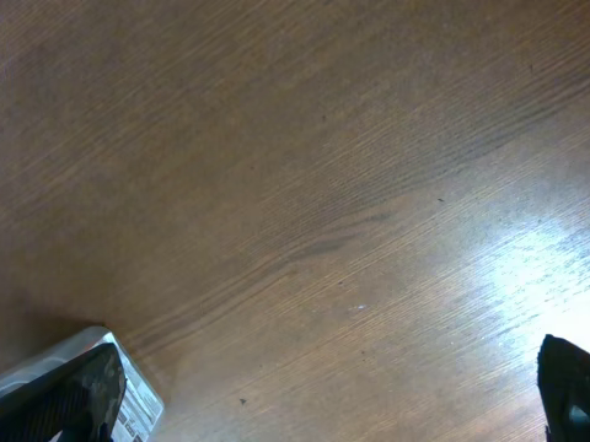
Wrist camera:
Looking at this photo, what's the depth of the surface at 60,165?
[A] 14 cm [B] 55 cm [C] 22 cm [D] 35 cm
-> D
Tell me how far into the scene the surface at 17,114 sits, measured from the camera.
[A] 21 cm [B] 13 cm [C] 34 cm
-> C
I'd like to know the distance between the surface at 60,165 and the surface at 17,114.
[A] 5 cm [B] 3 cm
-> A
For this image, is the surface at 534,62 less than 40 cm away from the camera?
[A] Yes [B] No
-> A
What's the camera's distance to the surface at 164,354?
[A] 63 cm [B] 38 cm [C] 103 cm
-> B
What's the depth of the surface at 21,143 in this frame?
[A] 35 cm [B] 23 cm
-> A
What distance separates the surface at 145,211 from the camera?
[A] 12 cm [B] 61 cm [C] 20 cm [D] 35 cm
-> D
